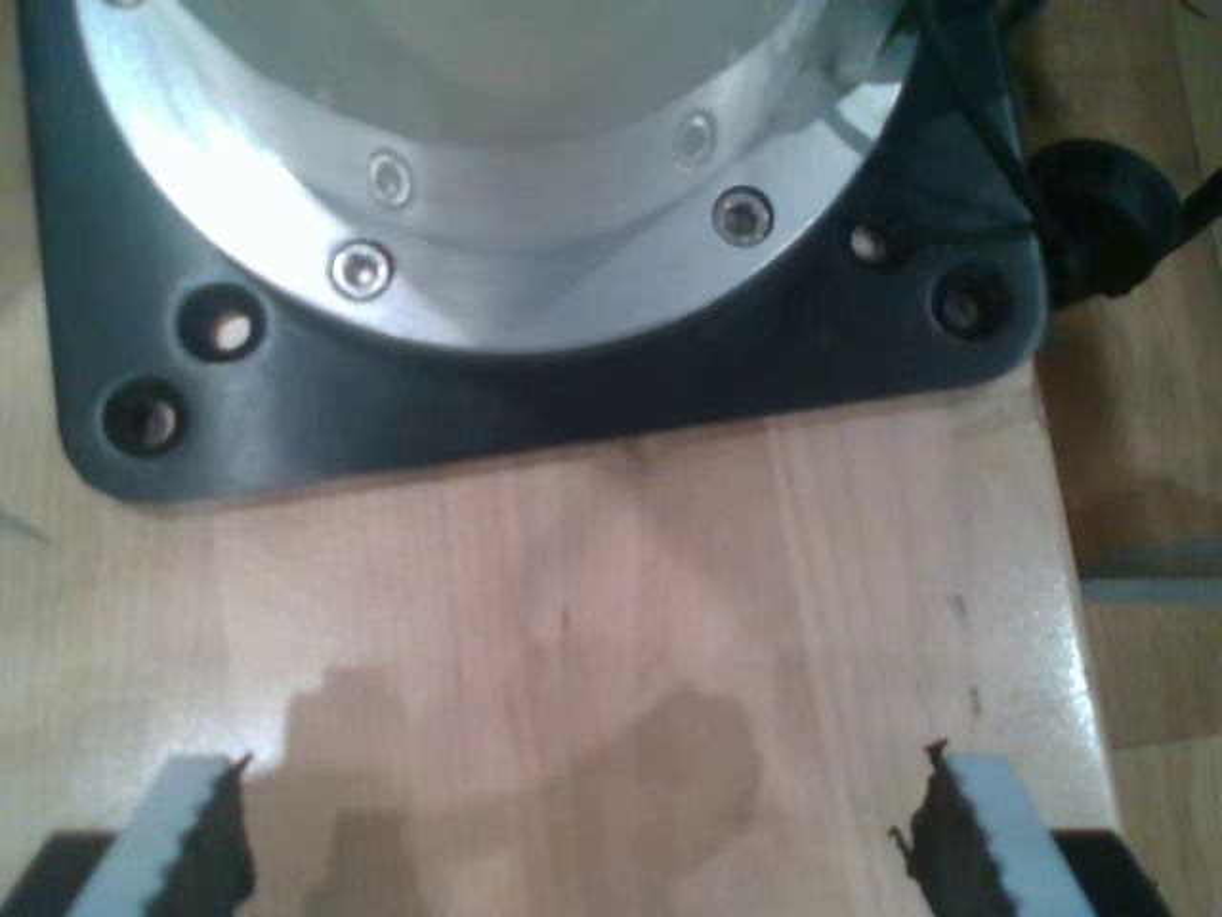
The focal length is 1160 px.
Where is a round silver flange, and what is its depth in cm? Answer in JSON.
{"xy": [518, 172], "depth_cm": 10.7}
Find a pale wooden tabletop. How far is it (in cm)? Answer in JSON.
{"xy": [631, 612], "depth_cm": 17.6}
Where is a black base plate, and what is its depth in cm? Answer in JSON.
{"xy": [556, 392], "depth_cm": 15.9}
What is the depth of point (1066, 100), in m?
0.97
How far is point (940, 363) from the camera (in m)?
0.18
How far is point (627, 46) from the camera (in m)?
0.09
